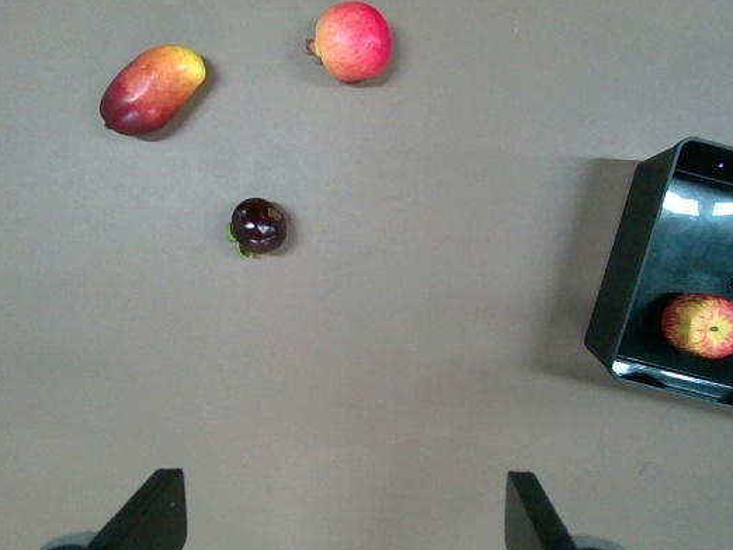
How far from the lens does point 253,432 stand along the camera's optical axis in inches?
25.62

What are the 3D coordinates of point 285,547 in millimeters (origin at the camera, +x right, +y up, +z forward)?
(-100, -338, 662)

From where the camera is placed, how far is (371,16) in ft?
1.777

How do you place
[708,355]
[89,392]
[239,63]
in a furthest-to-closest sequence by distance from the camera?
[89,392]
[239,63]
[708,355]

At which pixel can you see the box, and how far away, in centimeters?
(619,289), 55.8 centimeters

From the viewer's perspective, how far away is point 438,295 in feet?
2.052

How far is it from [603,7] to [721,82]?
6.06 inches

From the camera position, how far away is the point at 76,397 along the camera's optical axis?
0.657 m

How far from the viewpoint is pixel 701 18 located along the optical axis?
58.5cm

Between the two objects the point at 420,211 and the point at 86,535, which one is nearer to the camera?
the point at 420,211

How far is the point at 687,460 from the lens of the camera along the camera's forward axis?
2.064 ft

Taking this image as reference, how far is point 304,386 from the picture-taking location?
2.108ft

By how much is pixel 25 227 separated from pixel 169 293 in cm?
18.3

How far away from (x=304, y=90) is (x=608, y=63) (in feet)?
1.103

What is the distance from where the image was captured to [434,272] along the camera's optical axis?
24.54 inches

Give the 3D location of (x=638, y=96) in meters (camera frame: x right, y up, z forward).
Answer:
(0.299, 0.197, 0.596)

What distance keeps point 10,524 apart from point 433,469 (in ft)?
1.748

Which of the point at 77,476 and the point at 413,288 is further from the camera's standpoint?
the point at 77,476
